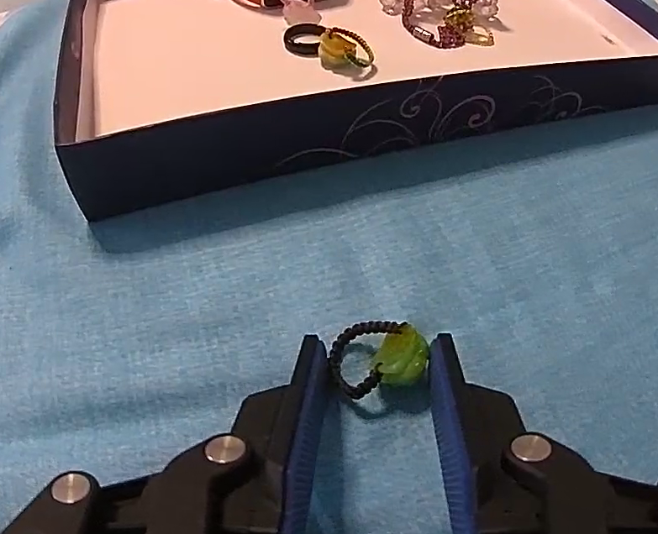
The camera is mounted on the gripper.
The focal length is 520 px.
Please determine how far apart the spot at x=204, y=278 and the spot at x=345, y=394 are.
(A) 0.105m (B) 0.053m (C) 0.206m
(B) 0.053m
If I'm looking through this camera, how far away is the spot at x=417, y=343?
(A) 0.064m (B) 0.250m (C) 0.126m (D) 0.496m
(C) 0.126m
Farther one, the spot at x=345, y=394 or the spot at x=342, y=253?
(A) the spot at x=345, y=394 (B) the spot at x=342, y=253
(B) the spot at x=342, y=253
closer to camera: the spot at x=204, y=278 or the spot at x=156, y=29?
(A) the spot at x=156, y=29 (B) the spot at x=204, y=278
(B) the spot at x=204, y=278
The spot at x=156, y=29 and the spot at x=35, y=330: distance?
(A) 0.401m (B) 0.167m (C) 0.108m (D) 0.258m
(B) 0.167m
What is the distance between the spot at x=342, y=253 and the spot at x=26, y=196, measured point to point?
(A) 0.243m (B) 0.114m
(B) 0.114m
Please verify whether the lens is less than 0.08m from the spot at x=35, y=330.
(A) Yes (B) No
(B) No
